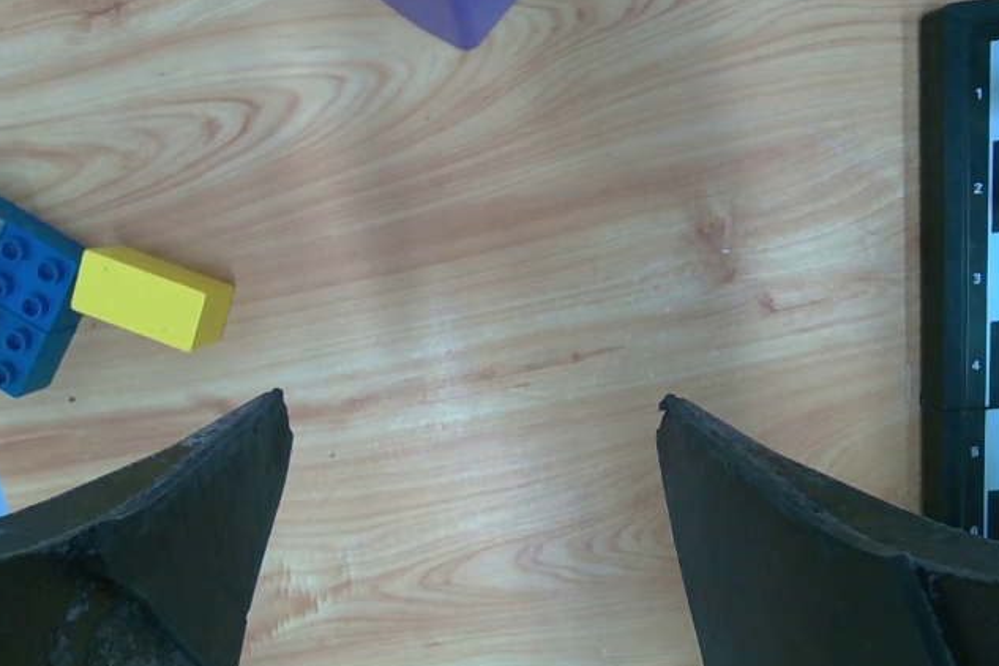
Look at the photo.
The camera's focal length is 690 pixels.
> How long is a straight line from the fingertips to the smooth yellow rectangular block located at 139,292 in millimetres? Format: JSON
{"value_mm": 167}
